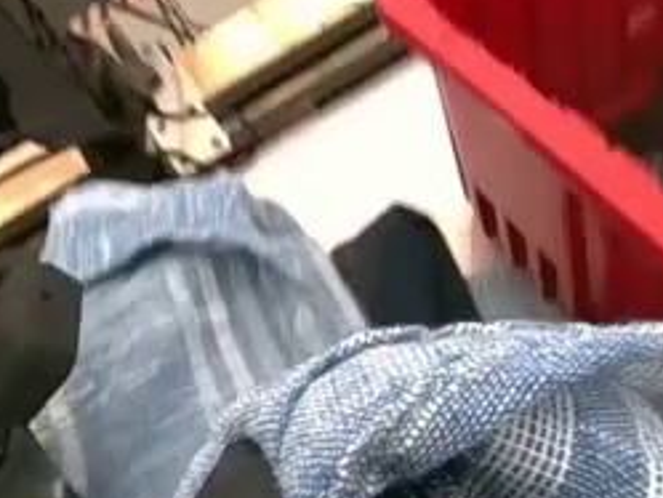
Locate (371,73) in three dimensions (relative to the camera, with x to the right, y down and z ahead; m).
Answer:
(0.031, -0.153, 0.791)

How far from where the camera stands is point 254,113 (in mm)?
774

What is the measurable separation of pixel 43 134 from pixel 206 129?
0.155m

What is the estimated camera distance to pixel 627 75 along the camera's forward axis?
2.090 ft

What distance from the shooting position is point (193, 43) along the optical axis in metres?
0.858

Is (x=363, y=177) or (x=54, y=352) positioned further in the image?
(x=363, y=177)

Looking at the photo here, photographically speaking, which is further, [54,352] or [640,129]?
[640,129]

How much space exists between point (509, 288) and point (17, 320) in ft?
1.226

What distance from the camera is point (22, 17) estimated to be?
55.1 cm

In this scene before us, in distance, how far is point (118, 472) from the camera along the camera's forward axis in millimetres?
340

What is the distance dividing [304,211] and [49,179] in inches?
9.89

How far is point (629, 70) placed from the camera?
2.083 ft

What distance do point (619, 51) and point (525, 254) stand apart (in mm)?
159

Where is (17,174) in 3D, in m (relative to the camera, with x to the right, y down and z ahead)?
(-0.299, -0.072, 0.795)

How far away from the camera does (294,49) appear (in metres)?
0.806

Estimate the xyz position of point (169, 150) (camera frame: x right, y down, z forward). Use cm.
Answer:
(-13.9, -8.3, 72.7)

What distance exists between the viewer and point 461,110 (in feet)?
1.673

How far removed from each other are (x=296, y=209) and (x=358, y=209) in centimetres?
5.1

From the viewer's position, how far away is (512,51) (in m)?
0.568

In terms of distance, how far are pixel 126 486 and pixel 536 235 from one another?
28.4 centimetres
